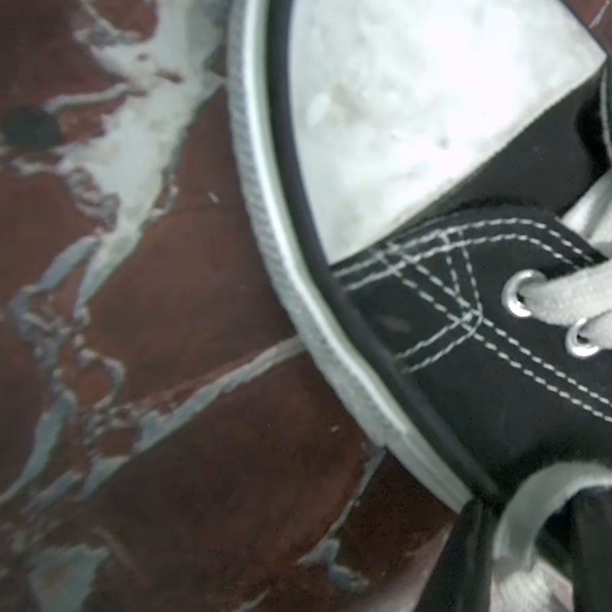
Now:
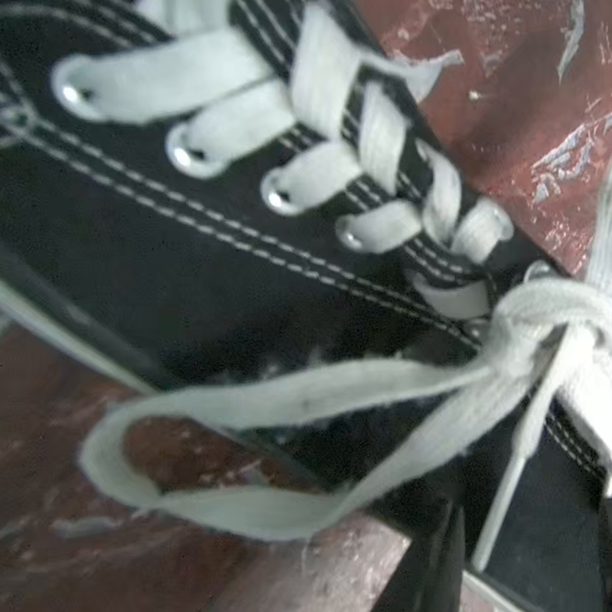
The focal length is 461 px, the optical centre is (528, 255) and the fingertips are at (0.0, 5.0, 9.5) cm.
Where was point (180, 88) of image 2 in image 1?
[604, 297]
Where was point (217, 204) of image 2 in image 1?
[587, 379]
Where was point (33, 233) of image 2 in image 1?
[462, 410]
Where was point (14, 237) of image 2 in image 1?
[451, 415]
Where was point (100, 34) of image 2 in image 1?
[545, 251]
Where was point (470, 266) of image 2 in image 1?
out of view
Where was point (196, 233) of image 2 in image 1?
[568, 403]
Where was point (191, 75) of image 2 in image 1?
out of view
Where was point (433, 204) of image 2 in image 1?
out of view
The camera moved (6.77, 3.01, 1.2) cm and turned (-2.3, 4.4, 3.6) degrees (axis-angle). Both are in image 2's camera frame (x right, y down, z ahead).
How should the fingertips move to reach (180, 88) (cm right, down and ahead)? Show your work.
Same point in image 1: (604, 297)
Lens distortion: small
Corrected for the turn = (604, 297) rotated by (2.3, -4.4, -3.6) degrees = (570, 274)
Parallax in x = 570 - 180 = 390 px
Pixels from centre = 570 - 528 = 42 px
Depth = (focal length * move right - pixels from centre * move ahead) / parallax = (461 * 6.77 - 42 * 1.2) / 390 = (3120.97 - 50.4) / 390 = 3070.57 / 390 = 7.9 cm
Right of the camera ≈ -6.0 cm
Down from the camera ≈ -2.7 cm
From the fingertips = (right, down, depth) - fingertips = (-6.0, -2.7, 7.9) - (0.0, 5.0, 9.5) = (-6.0, -7.7, -1.6) cm
Between the fingers? no
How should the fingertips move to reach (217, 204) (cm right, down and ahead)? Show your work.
Same point in image 1: (587, 379)
Lens distortion: small
Corrected for the turn = (587, 379) rotated by (2.3, -4.4, -3.6) degrees = (558, 356)
Parallax in x = 558 - 217 = 341 px
Pixels from centre = 558 - 528 = 30 px
Depth = (focal length * move right - pixels from centre * move ahead) / parallax = (461 * 6.77 - 30 * 1.2) / 341 = (3120.97 - 36) / 341 = 3084.97 / 341 = 9.0 cm
Right of the camera = (x - centre x) * depth / focal length = (217 - 528) * 9.0 / 461 = -6.1 cm
Down from the camera = (y - centre y) * depth / focal length = (204 - 255) * 9.0 / 461 = -1.0 cm
From the fingertips = (right, down, depth) - fingertips = (-6.1, -1.0, 9.0) - (0.0, 5.0, 9.5) = (-6.1, -6.0, -0.5) cm
Between the fingers? no
